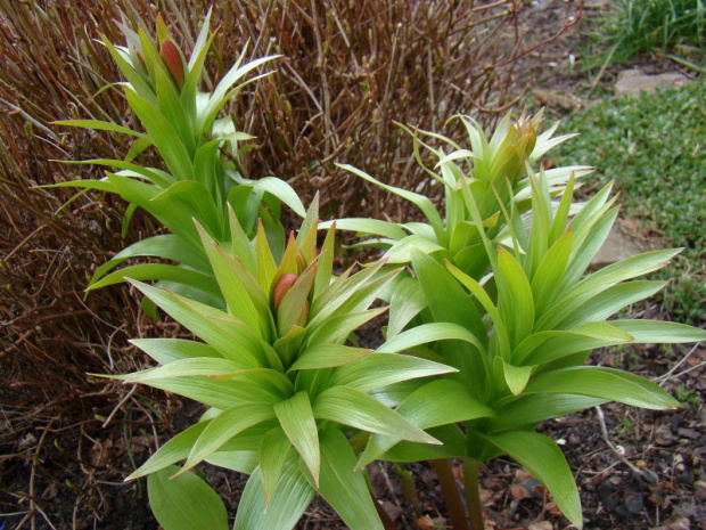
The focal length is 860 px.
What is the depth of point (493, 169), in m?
0.95
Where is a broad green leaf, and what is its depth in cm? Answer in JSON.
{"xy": [602, 386], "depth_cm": 81.7}
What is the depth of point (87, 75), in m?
1.15
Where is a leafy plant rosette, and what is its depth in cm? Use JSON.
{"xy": [185, 162], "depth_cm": 95.6}
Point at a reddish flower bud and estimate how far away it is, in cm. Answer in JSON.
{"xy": [172, 62], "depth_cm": 91.3}
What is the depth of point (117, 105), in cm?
122.7
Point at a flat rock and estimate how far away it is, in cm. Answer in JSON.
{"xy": [646, 81], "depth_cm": 219.4}
